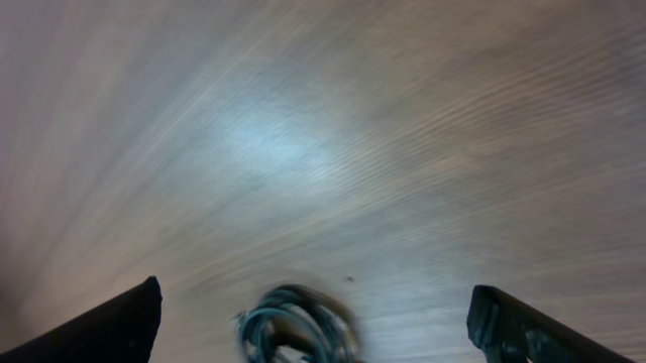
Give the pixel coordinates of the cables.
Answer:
(298, 325)

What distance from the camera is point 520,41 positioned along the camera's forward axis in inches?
6.13

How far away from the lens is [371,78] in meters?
0.194

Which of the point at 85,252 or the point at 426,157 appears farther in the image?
the point at 85,252

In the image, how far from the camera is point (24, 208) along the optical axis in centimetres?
50.7

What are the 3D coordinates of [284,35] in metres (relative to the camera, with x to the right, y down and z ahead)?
(-0.023, -0.094, 0.211)

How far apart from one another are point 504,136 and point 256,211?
0.619 feet

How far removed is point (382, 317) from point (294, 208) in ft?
0.355

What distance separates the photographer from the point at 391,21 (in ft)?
0.588

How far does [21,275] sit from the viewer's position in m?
0.624

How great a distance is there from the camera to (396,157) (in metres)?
0.204

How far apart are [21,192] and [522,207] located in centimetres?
64.5

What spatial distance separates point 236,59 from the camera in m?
0.234

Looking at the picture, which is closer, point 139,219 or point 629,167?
point 629,167

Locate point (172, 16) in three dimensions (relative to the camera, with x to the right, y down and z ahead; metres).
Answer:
(-0.113, -0.126, 0.248)

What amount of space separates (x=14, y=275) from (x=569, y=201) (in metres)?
0.894

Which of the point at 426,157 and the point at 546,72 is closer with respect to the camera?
the point at 546,72

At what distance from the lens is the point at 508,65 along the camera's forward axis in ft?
0.529
